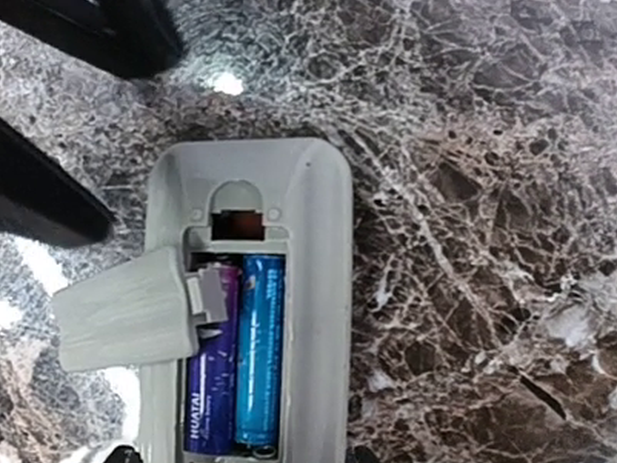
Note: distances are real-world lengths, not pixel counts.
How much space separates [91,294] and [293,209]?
54mm

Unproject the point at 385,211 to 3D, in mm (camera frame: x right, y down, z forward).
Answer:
(19, -5, 133)

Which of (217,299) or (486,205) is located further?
(486,205)

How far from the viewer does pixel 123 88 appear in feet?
0.476

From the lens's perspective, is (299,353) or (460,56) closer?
(299,353)

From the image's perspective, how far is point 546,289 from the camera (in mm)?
126

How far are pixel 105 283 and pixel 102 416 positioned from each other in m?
0.042

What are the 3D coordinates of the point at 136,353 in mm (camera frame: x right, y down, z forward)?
(-38, 28, 112)

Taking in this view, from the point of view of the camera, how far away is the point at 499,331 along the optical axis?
12.6 cm

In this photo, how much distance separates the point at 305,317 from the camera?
0.111m

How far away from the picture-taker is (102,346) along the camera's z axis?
0.118m

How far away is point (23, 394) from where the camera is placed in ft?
0.441

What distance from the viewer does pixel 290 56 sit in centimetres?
14.1

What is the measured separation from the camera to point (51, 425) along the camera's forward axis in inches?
5.21

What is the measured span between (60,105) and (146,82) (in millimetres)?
30

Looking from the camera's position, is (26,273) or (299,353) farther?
(26,273)

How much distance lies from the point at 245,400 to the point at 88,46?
0.080 m

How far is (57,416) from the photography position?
13.3 cm

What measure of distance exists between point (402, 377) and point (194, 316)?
54 mm

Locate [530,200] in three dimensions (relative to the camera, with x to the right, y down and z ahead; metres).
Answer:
(0.058, -0.007, 0.130)

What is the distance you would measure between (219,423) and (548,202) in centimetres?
9.7
